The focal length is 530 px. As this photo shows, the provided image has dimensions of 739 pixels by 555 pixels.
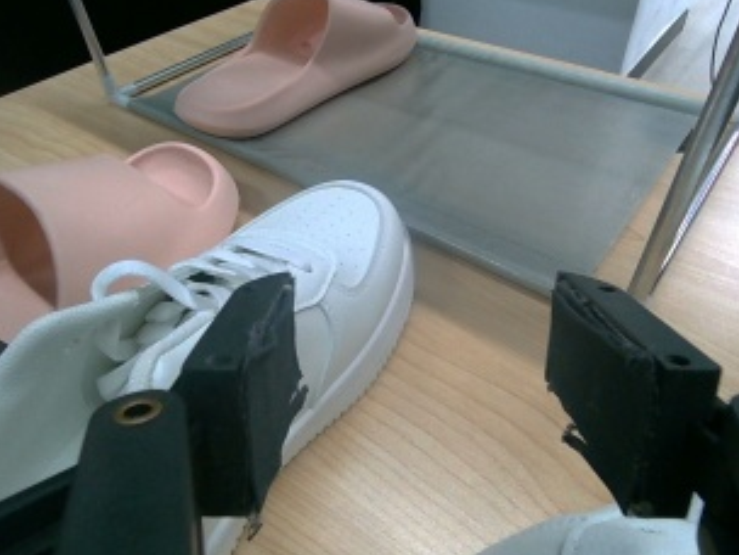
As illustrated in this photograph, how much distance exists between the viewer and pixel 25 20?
33.11 inches

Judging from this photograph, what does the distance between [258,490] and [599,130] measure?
1.356 ft

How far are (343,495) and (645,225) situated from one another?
0.249 m

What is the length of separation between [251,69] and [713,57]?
81.17 inches

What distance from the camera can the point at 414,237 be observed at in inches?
13.28

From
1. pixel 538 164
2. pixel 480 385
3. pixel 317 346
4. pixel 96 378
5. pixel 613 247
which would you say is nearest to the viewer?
pixel 96 378

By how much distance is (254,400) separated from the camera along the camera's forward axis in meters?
0.075

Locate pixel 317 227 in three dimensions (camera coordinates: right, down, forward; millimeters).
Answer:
(-25, -24, 257)

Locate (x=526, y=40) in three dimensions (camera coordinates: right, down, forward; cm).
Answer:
(52.6, -79.4, 175.9)

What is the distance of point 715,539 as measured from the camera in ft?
0.215

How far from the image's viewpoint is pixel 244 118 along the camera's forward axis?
41.2 cm

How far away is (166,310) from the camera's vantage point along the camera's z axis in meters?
0.205

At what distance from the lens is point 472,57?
1.685 feet

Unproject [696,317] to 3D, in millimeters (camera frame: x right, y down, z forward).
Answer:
(175, 21, 278)

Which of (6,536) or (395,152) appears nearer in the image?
(6,536)

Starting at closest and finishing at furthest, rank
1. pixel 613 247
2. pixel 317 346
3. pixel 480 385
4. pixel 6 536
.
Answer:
pixel 6 536 < pixel 317 346 < pixel 480 385 < pixel 613 247

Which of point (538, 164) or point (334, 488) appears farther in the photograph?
point (538, 164)

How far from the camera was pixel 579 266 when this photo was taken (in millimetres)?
309

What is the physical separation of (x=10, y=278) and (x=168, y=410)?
0.293 meters

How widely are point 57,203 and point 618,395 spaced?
27.6 cm

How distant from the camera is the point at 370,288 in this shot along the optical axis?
0.785 feet

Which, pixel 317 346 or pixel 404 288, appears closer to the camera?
pixel 317 346

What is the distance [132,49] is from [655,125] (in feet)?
1.764
